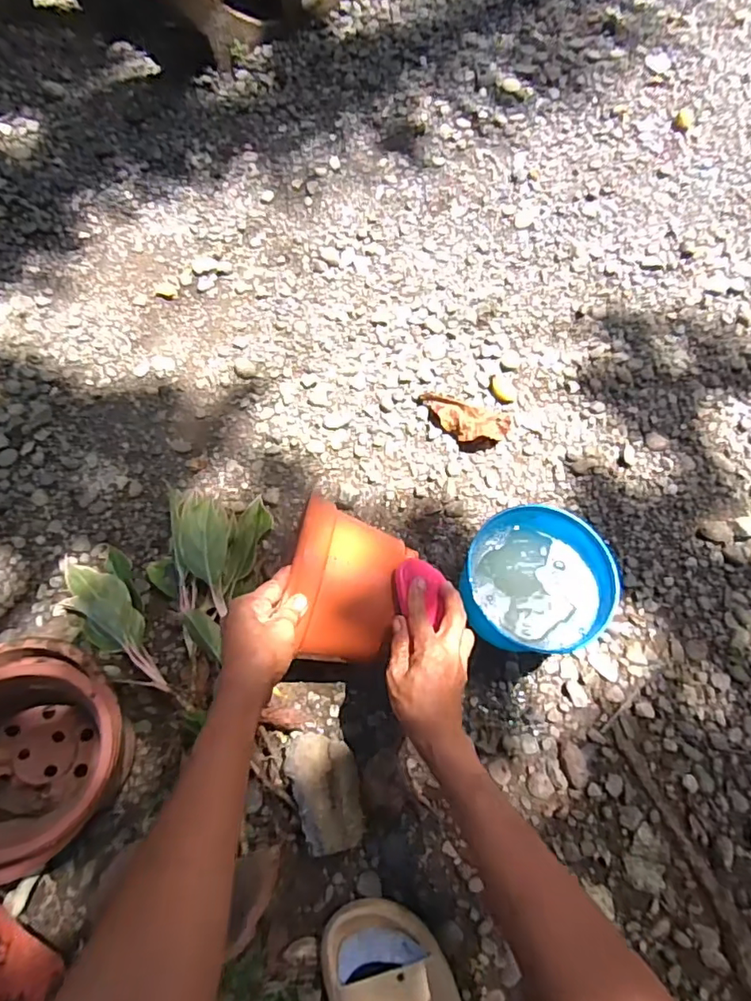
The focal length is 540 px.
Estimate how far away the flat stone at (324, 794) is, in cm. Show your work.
Endpoints: (309, 731), (345, 851)
Physical size ≈ 13.4 cm
Size in the image = √((345 − 309)² + (851 − 731)²) = 125 px
Distance = focal length × physical size / size in the image = 540 × 13.4 / 125 = 57.9 cm
